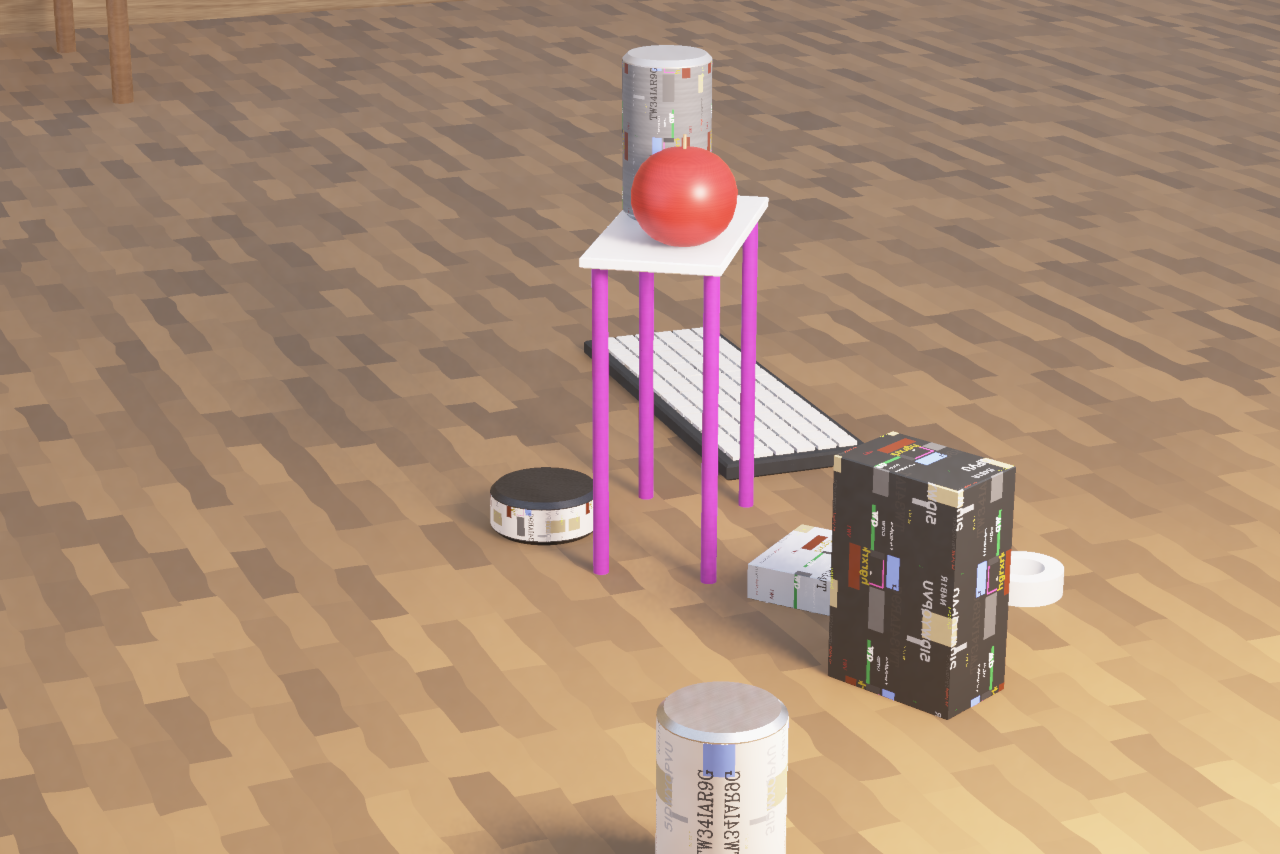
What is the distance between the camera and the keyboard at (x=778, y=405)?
2.19 meters.
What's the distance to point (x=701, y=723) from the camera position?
1.40 meters.
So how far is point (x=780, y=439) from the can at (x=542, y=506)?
0.27 meters.
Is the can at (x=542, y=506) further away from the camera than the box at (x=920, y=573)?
Yes.
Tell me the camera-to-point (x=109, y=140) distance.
3.20 meters.
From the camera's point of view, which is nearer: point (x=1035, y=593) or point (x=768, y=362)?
Point (x=1035, y=593).
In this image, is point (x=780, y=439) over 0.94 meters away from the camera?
Yes.
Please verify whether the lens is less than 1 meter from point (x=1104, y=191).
No.
